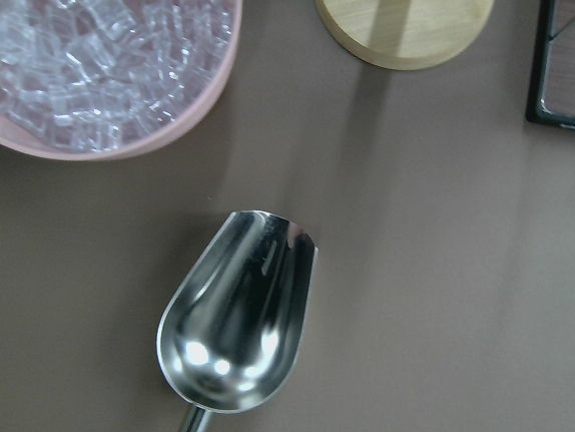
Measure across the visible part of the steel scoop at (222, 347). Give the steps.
Physical size: about 9.7 cm
Edges: (158, 335), (293, 362)
Size in the image = sqrt((293 - 158)^2 + (362 - 335)^2) = 138 px
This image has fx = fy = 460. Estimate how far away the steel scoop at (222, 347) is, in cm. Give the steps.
Depth = focal length * physical size / size in the image = 460 * 9.7 / 138 = 32.3 cm
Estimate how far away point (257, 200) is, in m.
0.37
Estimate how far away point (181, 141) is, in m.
0.37
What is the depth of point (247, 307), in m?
0.34
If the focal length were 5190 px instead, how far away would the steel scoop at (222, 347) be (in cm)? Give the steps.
Depth = focal length * physical size / size in the image = 5190 * 9.7 / 138 = 364.8 cm
